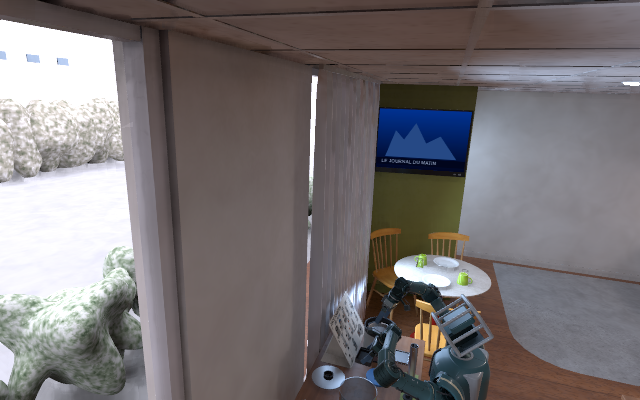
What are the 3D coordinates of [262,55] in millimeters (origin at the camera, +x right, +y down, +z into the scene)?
(-238, -598, 1571)

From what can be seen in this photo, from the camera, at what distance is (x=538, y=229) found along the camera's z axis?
5372 millimetres

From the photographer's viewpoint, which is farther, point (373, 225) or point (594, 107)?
point (594, 107)

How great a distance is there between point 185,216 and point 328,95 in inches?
45.68

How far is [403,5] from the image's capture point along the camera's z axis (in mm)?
714

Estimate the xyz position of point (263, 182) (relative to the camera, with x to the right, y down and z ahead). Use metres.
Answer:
(-0.255, -0.079, 1.714)

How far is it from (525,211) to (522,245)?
51.0 centimetres

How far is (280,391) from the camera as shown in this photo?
88.36 inches

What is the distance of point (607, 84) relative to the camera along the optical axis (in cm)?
290.9

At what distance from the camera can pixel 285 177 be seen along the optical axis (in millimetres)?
1947

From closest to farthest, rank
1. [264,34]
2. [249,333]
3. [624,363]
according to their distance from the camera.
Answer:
1. [264,34]
2. [249,333]
3. [624,363]

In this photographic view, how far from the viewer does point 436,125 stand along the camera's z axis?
3928 mm

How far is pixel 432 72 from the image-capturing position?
7.650 ft

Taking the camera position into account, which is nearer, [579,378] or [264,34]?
[264,34]

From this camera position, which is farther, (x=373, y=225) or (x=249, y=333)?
(x=373, y=225)

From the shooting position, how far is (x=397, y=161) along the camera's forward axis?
4090mm

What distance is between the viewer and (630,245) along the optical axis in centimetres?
505.8

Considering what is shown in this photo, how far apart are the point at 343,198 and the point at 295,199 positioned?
0.57 metres

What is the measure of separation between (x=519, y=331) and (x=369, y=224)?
193.4 cm

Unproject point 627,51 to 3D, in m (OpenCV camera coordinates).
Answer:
(0.960, -0.464, 1.186)

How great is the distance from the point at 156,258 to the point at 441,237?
3.48 m

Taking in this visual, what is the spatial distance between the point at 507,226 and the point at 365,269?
2881mm

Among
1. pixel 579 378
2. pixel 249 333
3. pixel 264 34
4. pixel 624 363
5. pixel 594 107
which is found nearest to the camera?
pixel 264 34
